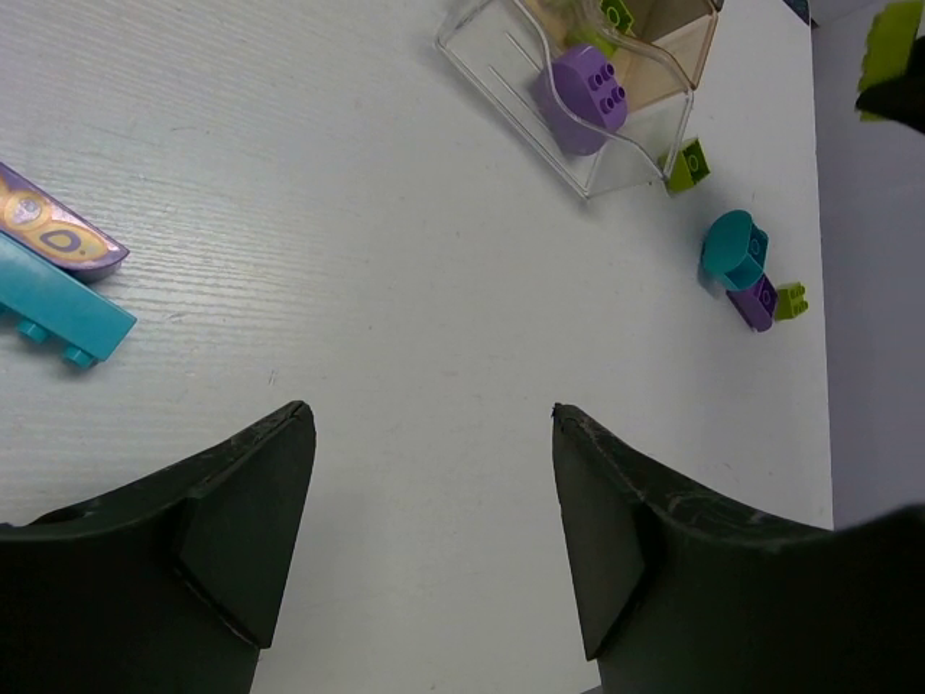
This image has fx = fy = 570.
the lime green curved plastic brick at 891,36 observed depth:
0.35 m
gripper advance needed to reach the purple brick at 588,90:
0.27 m
gripper lateral delta to the purple brick at 588,90:
0.09 m to the right
the long teal plastic brick at 52,304 left or right of hand:
Left
sideways move to the lime green curved plastic brick at 891,36:
0.27 m to the right
end effector to the long teal plastic brick at 52,304 axial:
0.05 m
